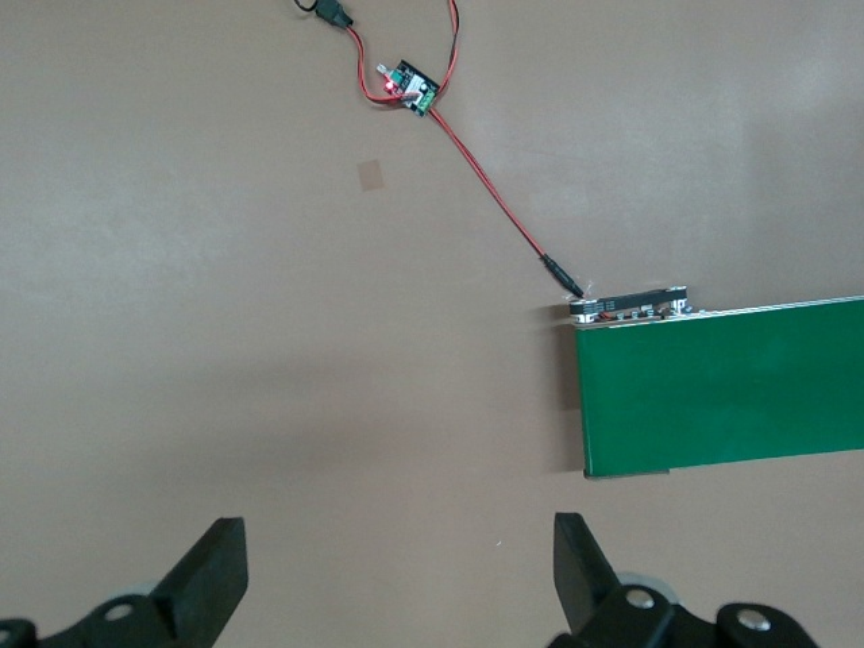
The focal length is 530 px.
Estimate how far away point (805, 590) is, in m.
0.599
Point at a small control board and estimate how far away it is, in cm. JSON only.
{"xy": [407, 81], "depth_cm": 52.7}
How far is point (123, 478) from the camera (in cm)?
60.8
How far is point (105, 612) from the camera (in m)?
0.102
